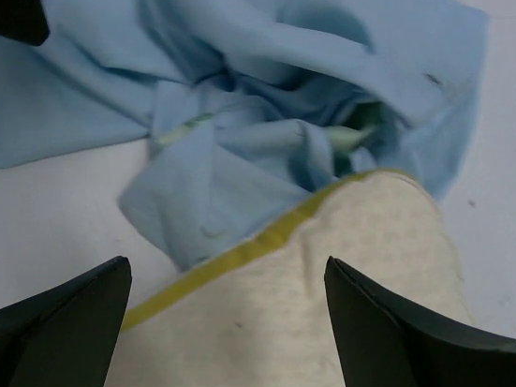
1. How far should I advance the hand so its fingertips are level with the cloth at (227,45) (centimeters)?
17.3 cm.
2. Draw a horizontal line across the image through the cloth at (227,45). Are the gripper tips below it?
Yes.
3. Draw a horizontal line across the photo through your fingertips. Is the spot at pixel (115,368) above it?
No.
